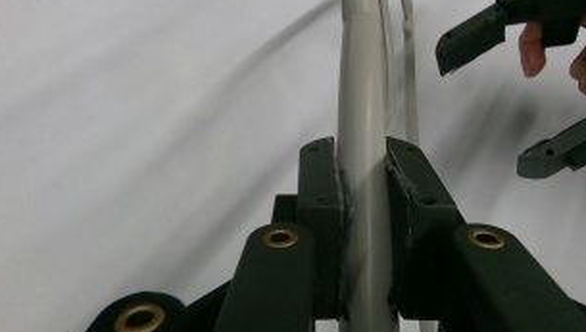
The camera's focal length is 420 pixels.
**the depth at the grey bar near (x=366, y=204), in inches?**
~3.5 in

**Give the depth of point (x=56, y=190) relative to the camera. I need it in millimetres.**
~216 mm

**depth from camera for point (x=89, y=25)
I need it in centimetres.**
~28.0 cm

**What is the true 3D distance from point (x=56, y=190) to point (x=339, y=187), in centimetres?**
~18.2 cm

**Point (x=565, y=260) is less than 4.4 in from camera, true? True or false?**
false

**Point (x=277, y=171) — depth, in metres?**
~0.241 m

